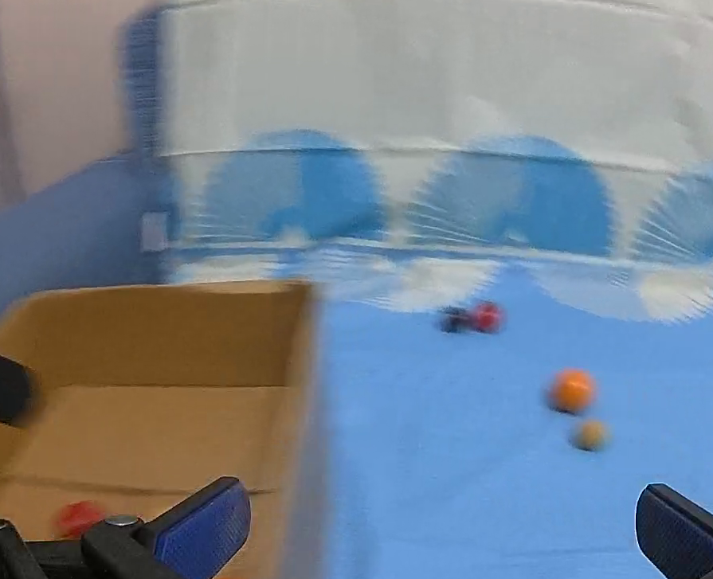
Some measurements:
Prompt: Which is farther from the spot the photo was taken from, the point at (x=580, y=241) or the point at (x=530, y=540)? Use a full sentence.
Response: Depth comparison of the point at (x=580, y=241) and the point at (x=530, y=540): the farther is the point at (x=580, y=241).

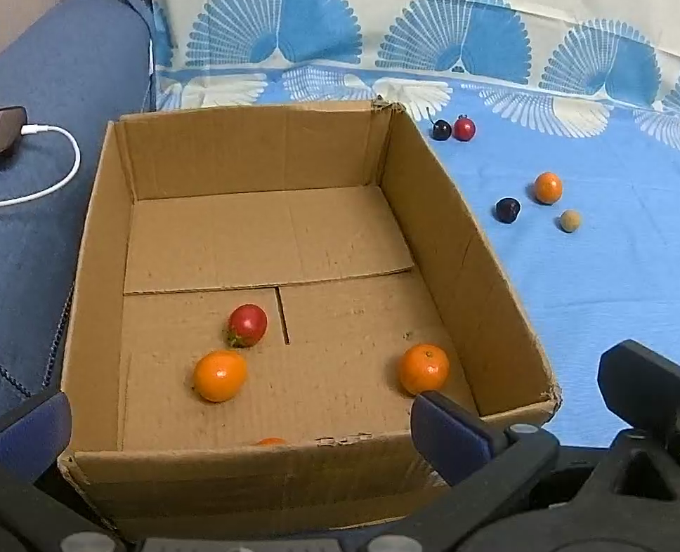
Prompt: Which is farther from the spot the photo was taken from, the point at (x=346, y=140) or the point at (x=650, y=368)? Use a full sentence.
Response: Depth comparison of the point at (x=346, y=140) and the point at (x=650, y=368): the farther is the point at (x=346, y=140).

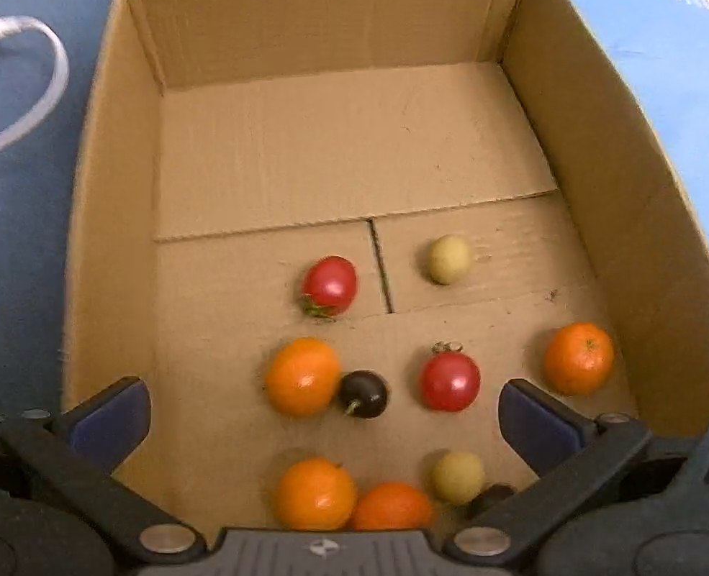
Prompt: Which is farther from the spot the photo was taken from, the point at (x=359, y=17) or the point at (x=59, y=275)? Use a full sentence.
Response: Depth comparison of the point at (x=359, y=17) and the point at (x=59, y=275): the farther is the point at (x=359, y=17).

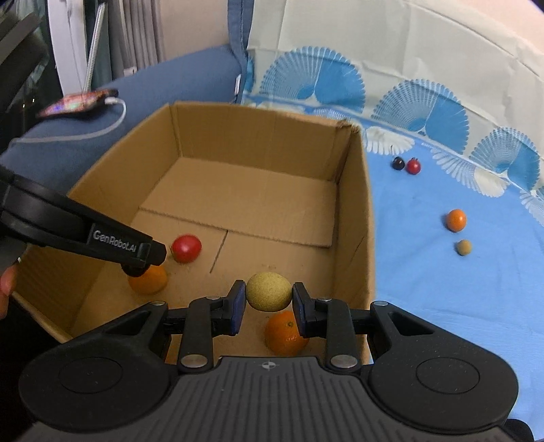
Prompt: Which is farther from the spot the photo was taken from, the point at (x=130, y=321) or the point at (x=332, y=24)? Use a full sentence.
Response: Depth comparison of the point at (x=130, y=321) and the point at (x=332, y=24): the farther is the point at (x=332, y=24).

